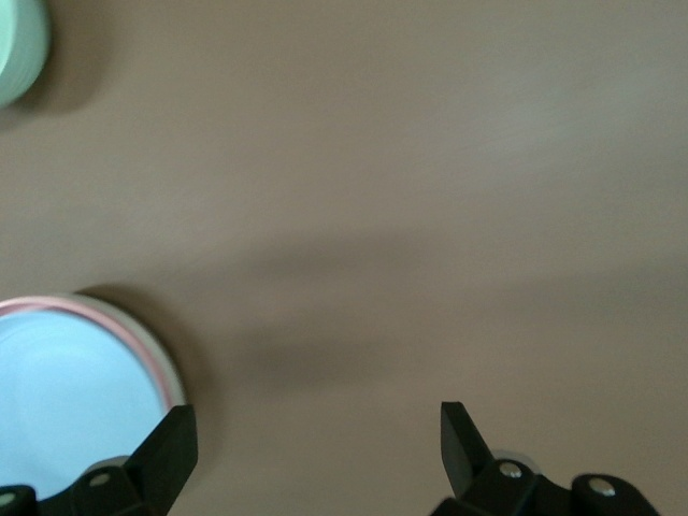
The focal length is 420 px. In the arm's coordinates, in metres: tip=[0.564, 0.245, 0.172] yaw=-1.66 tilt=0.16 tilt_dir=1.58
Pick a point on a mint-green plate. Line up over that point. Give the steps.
Mint-green plate: at (25, 22)
Going straight down, the gripper lands at: (365, 306)
Error right in the picture ≈ -0.233 m
Error up in the picture ≈ 0.212 m
Picture right, in the arm's axes = (cos(yaw), sin(yaw)) = (cos(-1.66), sin(-1.66)) = (-0.089, -0.996)
Picture up, in the arm's axes = (-sin(yaw), cos(yaw)) = (0.996, -0.089)
Move = error right × picture right + error up × picture up = -0.233 × (-0.089, -0.996) + 0.212 × (0.996, -0.089) = (0.232, 0.213) m
New position = tip + move = (0.564, 0.245) + (0.232, 0.213) = (0.796, 0.458) m
Length of the move = √(0.232² + 0.213²) = 0.315 m
Lined up before moving (within 0.02 m)? 0.315 ≥ 0.02, so no
